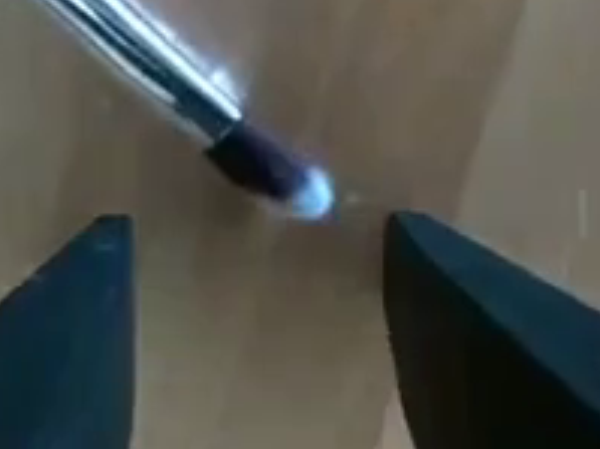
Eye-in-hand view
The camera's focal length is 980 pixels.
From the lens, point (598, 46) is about 0.12 m away.
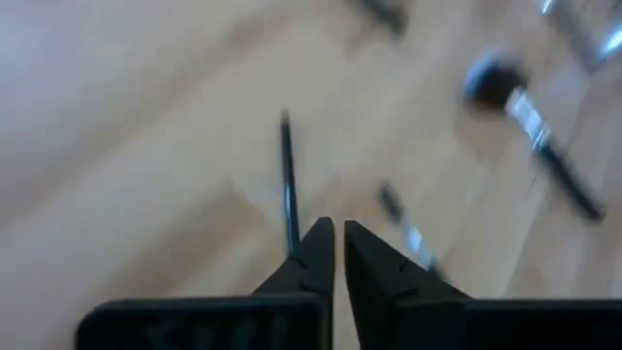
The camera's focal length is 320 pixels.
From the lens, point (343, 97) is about 0.21 m away.
